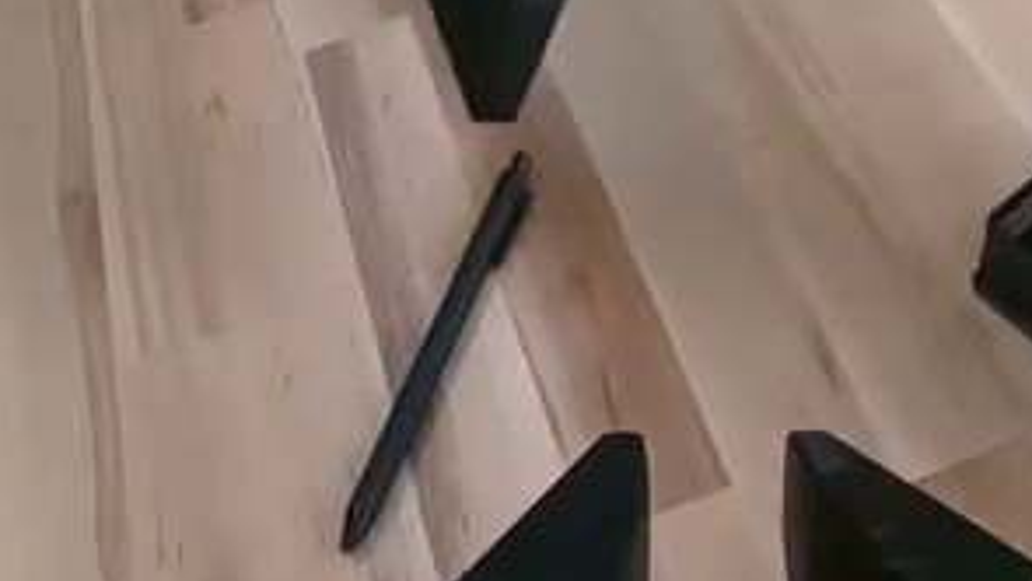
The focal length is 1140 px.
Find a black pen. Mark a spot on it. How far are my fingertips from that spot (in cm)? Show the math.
Where the fingertips would meet: at (735, 474), depth ≈ 10.9 cm
Black pen: at (512, 190), depth ≈ 38.1 cm
Ahead = object depth − fingertip depth = 38.1 − 10.9 = 27.2 cm
Right of the fingertips ≈ -4.8 cm
Down from the fingertips ≈ -4.8 cm
Distance = √(ahead² + right² + down²) = √(27.2² + (-4.8)² + (-4.8)²) = 28.0 cm
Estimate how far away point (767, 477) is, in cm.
32.0
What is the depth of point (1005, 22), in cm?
39.2
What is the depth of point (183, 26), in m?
0.46
